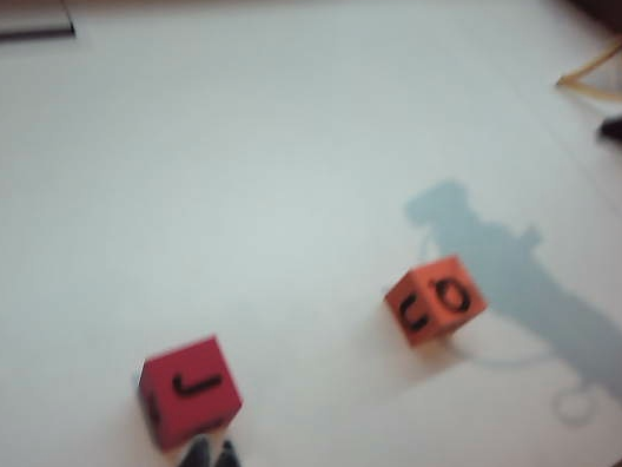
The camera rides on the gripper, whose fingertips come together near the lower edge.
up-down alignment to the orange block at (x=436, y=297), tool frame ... Down: 17.3 centimeters
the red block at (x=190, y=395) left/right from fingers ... Left: 4.3 centimeters
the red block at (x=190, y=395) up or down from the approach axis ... Down
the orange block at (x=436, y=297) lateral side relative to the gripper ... Right
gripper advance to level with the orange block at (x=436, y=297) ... 30.5 centimeters
